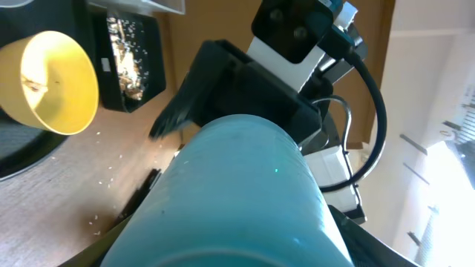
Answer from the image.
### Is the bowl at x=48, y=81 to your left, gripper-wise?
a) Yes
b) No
a

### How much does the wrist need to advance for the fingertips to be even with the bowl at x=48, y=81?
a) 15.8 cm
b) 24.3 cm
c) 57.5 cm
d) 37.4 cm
b

